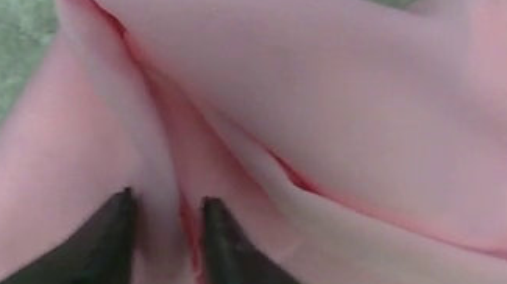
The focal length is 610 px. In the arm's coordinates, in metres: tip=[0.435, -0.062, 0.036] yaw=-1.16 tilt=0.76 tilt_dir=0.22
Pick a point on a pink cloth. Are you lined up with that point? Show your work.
Pink cloth: at (471, 155)
Spot straight below the gripper: (163, 201)
Offset right in the image ≈ 0.082 m
Offset up in the image ≈ 0.012 m
Image right, in the arm's axes = (cos(yaw), sin(yaw)) = (cos(-1.16), sin(-1.16)) = (0.399, -0.917)
Image up, in the arm's axes = (-sin(yaw), cos(yaw)) = (0.917, 0.399)
Move = offset right × image right + offset up × image up = 0.082 × (0.399, -0.917) + 0.012 × (0.917, 0.399) = (0.044, -0.070) m
Goal = tip + move = (0.435, -0.062) + (0.044, -0.070) = (0.479, -0.132) m
Distance to move = √(0.044² + (-0.070)²) = 0.083 m
Lined up (within 0.02 m)? 0.083 ≥ 0.02, so no
